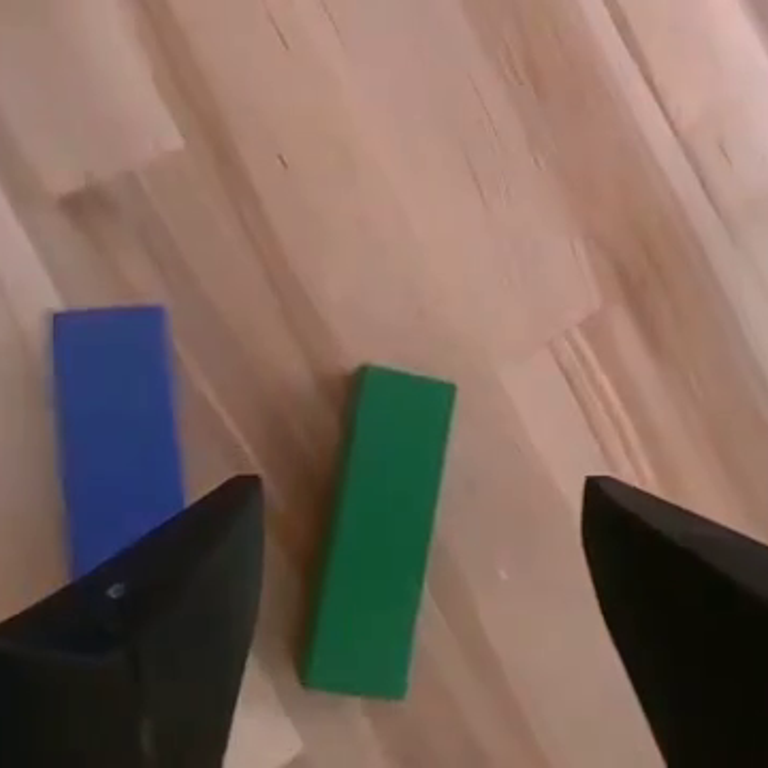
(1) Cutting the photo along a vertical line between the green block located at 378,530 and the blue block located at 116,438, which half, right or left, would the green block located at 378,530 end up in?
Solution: right
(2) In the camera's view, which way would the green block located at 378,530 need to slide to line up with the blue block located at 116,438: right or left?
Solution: left
